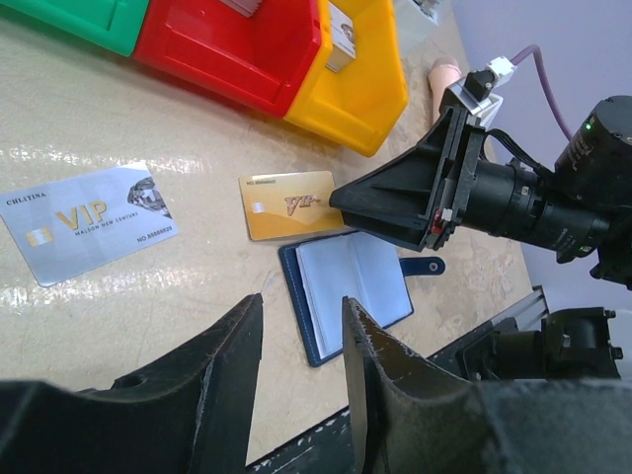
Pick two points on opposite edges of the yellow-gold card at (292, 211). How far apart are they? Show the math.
Physical size ≈ 5.5 cm
Edges: (286, 174), (296, 233)
Size in pixels = sqrt((296 - 286)^2 + (233 - 174)^2) = 60 px
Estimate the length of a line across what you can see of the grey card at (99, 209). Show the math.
Physical size ≈ 8.3 cm
Edges: (16, 244), (155, 187)
Size in pixels = sqrt((155 - 16)^2 + (244 - 187)^2) = 150 px
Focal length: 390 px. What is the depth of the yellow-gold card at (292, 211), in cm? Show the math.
Distance from the camera = focal length * physical size / size in pixels = 390 * 5.5 / 60 = 35.8 cm
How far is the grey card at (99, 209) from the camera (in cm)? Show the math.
Distance from the camera = focal length * physical size / size in pixels = 390 * 8.3 / 150 = 21.6 cm
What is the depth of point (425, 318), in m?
0.450
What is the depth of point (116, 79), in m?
0.255
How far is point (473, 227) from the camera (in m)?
0.312
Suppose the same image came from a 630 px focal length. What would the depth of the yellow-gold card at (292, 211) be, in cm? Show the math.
Distance from the camera = focal length * physical size / size in pixels = 630 * 5.5 / 60 = 57.8 cm
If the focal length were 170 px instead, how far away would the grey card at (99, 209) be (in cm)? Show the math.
Distance from the camera = focal length * physical size / size in pixels = 170 * 8.3 / 150 = 9.4 cm
